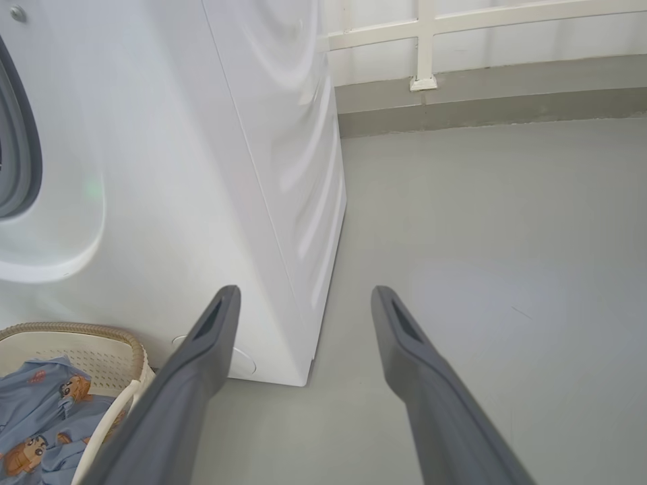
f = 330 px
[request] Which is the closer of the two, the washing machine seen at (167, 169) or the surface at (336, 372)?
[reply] The washing machine seen at (167, 169)
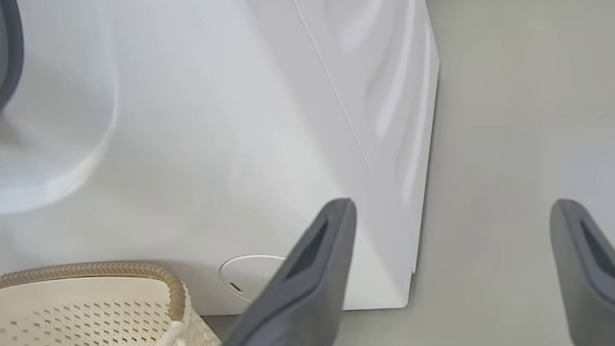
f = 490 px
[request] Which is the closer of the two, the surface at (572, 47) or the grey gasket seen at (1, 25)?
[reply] The grey gasket seen at (1, 25)
